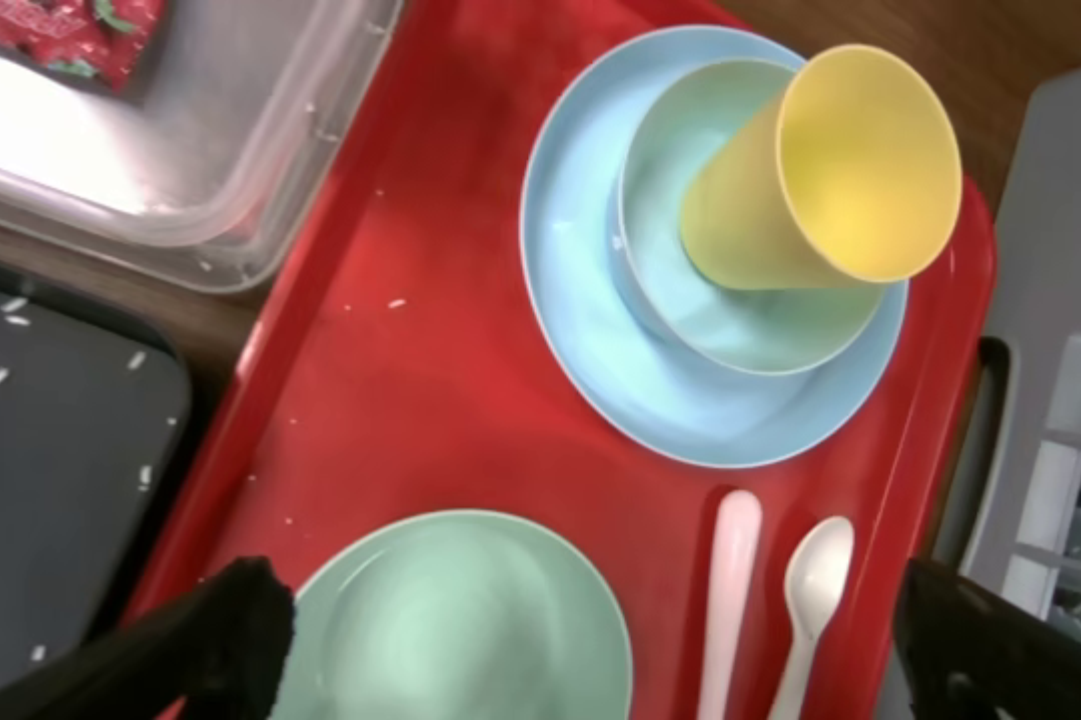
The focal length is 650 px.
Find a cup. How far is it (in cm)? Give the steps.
Position in the image: (861, 189)
Endpoints: (753, 116), (912, 275)
Apparent size = √((912 - 753)² + (275 - 116)²) = 225 px
True size ≈ 7.3 cm
Depth = focal length × true size / apparent size = 650 × 7.3 / 225 = 21.1 cm
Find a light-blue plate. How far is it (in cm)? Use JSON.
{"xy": [715, 417], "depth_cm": 28.2}
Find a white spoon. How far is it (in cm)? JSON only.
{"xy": [821, 557], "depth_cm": 29.6}
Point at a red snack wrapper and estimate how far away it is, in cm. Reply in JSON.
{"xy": [83, 37], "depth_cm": 20.3}
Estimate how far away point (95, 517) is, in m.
0.213
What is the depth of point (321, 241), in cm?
22.9
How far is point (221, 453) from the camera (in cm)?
21.4
